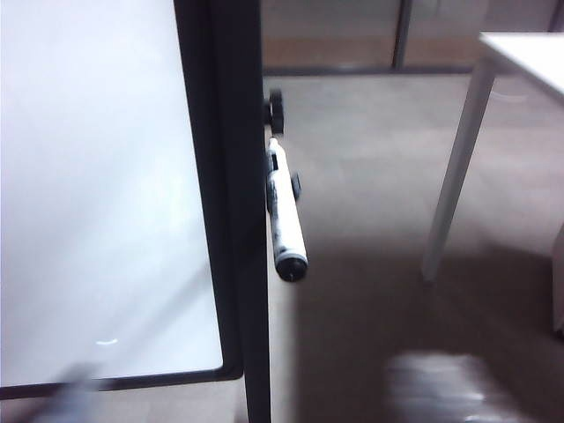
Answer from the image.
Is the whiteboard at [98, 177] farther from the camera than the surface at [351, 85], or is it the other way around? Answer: the surface at [351, 85]
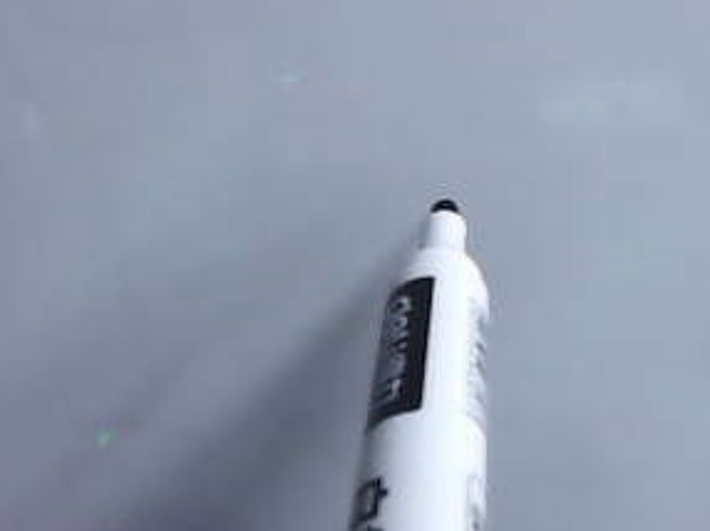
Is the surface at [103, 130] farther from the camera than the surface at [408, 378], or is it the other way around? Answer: the surface at [103, 130]
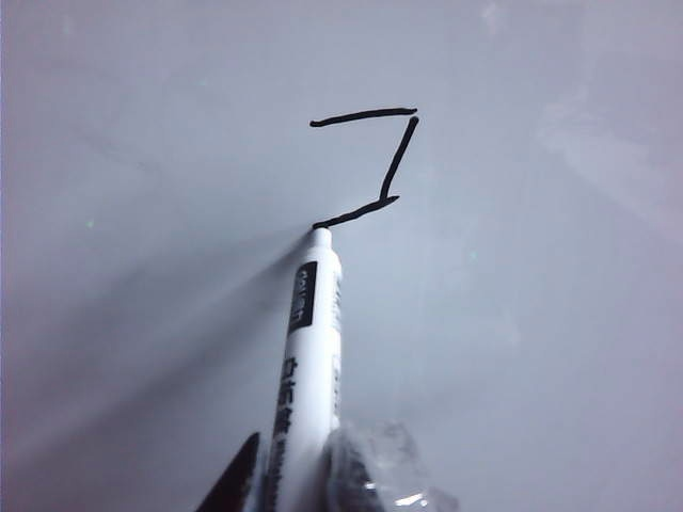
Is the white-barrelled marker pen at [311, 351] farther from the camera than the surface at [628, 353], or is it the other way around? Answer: the surface at [628, 353]
